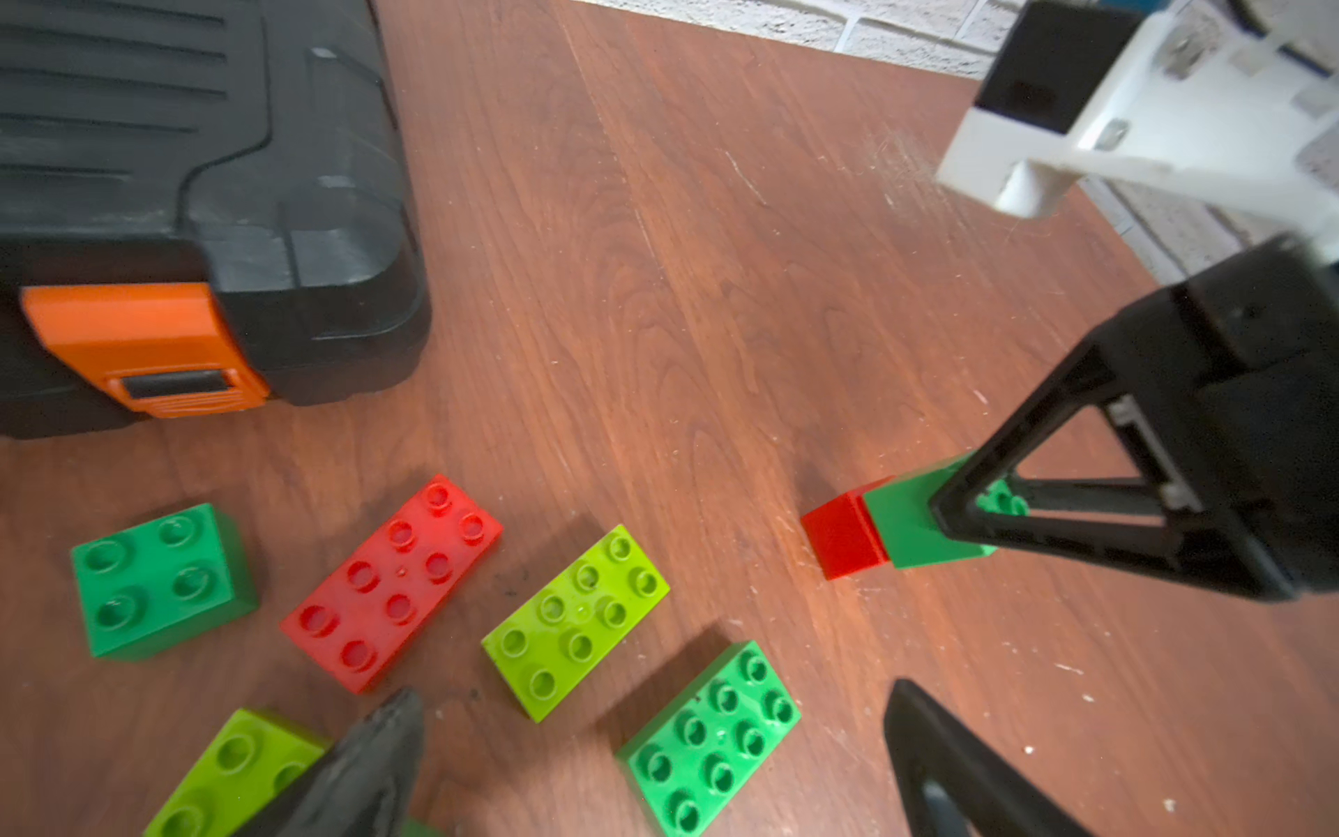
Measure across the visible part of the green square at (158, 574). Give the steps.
Physical span ≈ 3.6 cm
Opposite edges: (141, 524), (182, 642)
Span in pixels = sqrt((182 - 141)^2 + (642 - 524)^2) = 125 px
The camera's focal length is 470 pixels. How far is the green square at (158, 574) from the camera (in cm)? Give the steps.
Distance from the camera = focal length * physical span / span in pixels = 470 * 3.6 / 125 = 13.5 cm
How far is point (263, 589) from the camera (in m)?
0.161
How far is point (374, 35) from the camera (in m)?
0.191
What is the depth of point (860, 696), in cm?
21.0
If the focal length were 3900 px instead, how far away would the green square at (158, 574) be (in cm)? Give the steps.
Distance from the camera = focal length * physical span / span in pixels = 3900 * 3.6 / 125 = 112.3 cm
